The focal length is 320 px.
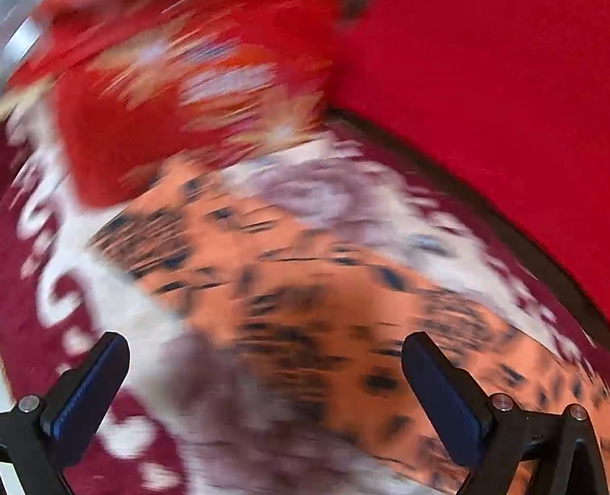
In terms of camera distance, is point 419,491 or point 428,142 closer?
point 419,491

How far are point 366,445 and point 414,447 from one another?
0.03 m

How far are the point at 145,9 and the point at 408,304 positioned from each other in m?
0.27

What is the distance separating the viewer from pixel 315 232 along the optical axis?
246mm

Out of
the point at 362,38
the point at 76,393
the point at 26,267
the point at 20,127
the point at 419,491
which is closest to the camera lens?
the point at 76,393

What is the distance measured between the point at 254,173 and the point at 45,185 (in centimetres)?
20.8

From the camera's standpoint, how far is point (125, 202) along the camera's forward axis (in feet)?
0.75

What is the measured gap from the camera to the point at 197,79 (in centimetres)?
21.0

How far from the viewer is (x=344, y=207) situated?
27.3 cm

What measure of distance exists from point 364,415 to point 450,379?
99 millimetres

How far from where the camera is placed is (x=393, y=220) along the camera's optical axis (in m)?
0.27

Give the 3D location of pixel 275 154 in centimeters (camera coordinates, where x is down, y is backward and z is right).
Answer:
(-9.3, -31.1, -2.9)

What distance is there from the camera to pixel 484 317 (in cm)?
22.4

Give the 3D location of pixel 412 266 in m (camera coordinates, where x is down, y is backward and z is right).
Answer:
(0.015, -0.241, 0.085)

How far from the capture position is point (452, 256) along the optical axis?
0.846 feet

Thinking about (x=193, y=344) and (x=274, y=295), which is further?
(x=274, y=295)

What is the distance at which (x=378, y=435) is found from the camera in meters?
0.15

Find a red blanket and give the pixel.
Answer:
(526, 56)
